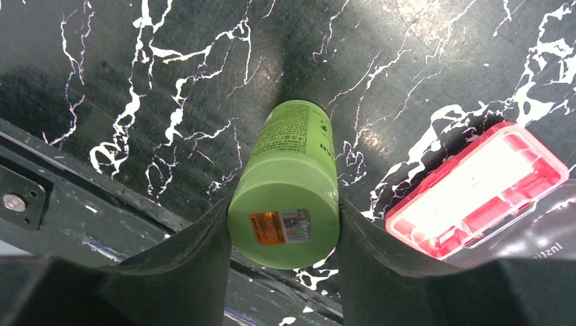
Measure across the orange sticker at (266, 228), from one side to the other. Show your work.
Physical span ~ 1.2 cm
Opposite edges: (254, 232), (281, 225)
Span in pixels = sqrt((281 - 254)**2 + (232 - 225)**2) = 28 px
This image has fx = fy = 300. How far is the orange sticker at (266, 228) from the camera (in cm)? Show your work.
Depth = focal length * physical span / span in pixels = 300 * 1.2 / 28 = 12.9 cm
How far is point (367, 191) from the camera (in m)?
0.24
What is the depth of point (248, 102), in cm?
21.1
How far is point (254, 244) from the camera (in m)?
0.13
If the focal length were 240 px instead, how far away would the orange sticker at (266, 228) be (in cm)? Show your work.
Depth = focal length * physical span / span in pixels = 240 * 1.2 / 28 = 10.3 cm
